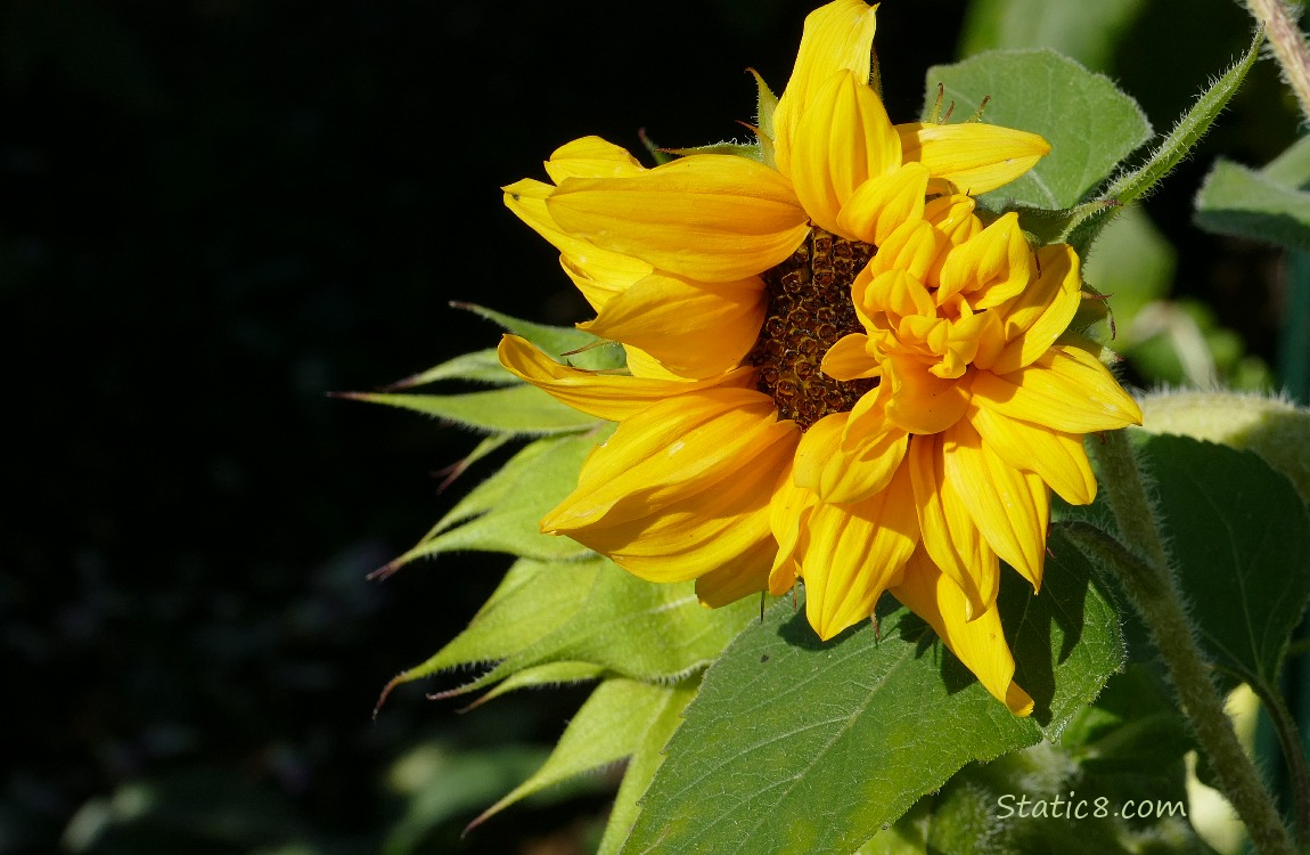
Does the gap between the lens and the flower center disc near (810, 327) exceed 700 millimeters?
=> no
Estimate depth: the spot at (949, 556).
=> 330 millimeters
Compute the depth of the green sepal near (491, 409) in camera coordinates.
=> 420 millimeters
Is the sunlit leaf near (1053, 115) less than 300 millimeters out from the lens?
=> no
